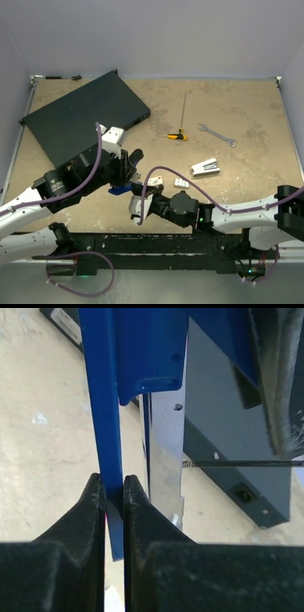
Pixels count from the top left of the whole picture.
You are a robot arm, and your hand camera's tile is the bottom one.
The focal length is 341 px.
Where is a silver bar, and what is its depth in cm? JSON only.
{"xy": [165, 442], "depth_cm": 12.7}
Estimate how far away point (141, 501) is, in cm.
10.9
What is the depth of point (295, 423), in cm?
10.7
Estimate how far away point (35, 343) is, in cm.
39.8
